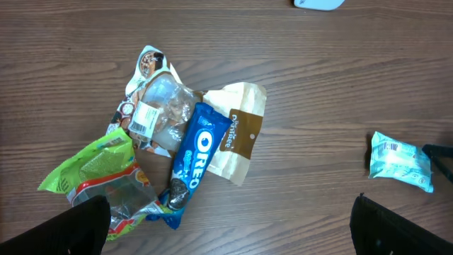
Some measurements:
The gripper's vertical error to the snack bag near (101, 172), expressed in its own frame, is 4.6 inches down.
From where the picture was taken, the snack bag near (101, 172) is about 12.2 inches away.
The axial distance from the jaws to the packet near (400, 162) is 10.3 inches.
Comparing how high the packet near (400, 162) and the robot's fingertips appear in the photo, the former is higher.
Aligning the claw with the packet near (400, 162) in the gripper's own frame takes 11.9 inches to the right and 6.2 inches down.
